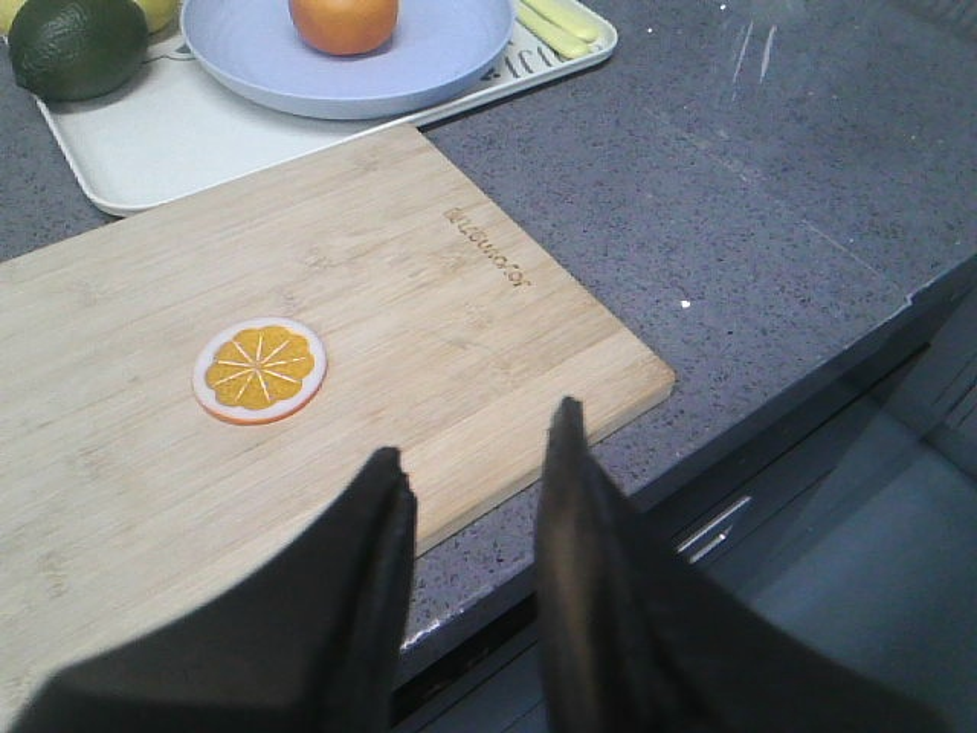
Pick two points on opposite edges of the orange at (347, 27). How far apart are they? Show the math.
Physical span: about 6.4 cm
Endpoints: (296, 27), (393, 27)
Span in the image = 393 - 296 = 97 px
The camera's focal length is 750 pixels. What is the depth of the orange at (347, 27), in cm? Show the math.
Distance from the camera = focal length * physical span / span in the image = 750 * 6.4 / 97 = 49.5 cm
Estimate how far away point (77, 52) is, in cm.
45.0
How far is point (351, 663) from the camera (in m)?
0.077
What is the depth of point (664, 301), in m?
0.389
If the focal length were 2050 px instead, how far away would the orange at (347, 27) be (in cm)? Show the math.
Distance from the camera = focal length * physical span / span in the image = 2050 * 6.4 / 97 = 135.3 cm
